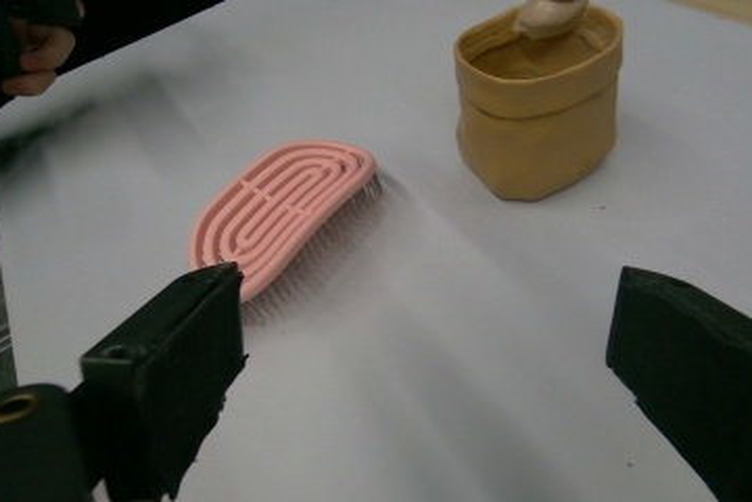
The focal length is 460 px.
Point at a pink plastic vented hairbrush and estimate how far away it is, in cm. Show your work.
Pixel: (310, 183)
Edges: (241, 174), (321, 248)
Apparent size = sqrt((321 - 241)^2 + (248 - 174)^2) = 109 px
Actual size: about 6.1 cm
Distance = focal length * actual size / apparent size = 460 * 6.1 / 109 = 25.7 cm
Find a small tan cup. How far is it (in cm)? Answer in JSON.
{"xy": [537, 84], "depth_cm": 19.4}
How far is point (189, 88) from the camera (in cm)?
40.2
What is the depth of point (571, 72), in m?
0.193
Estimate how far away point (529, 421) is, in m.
0.185
